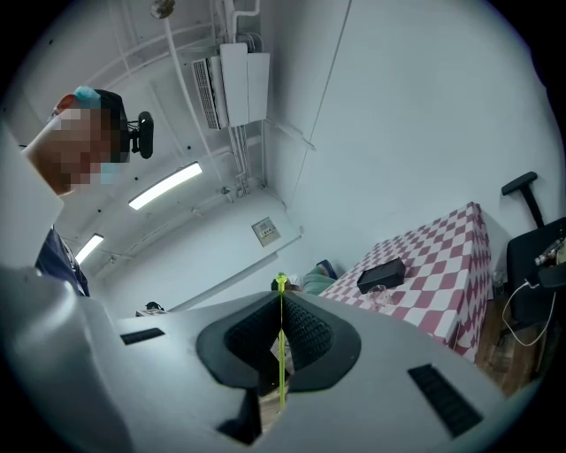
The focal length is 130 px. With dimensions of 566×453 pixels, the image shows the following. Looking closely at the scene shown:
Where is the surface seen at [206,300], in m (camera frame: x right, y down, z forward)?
(-1.628, 1.609, 2.391)

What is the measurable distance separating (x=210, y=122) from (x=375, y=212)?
2135 millimetres

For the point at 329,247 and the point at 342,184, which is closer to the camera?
the point at 342,184

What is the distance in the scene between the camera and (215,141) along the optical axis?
1.93 meters

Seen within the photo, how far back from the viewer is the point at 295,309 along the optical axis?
0.08m

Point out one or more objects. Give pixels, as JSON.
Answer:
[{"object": "stick", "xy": [281, 305]}]

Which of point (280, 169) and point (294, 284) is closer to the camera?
point (294, 284)

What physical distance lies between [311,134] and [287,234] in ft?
6.94

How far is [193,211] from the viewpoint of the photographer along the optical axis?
247.4 centimetres

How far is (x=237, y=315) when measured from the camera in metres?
0.07

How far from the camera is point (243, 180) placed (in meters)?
2.83

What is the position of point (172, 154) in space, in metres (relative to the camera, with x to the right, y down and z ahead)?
(-1.772, -1.132, 1.638)

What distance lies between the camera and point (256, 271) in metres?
2.74

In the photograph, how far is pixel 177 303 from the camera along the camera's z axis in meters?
2.21

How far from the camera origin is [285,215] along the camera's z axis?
318.4 cm

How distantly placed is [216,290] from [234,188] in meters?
2.29

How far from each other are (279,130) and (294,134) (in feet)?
1.45
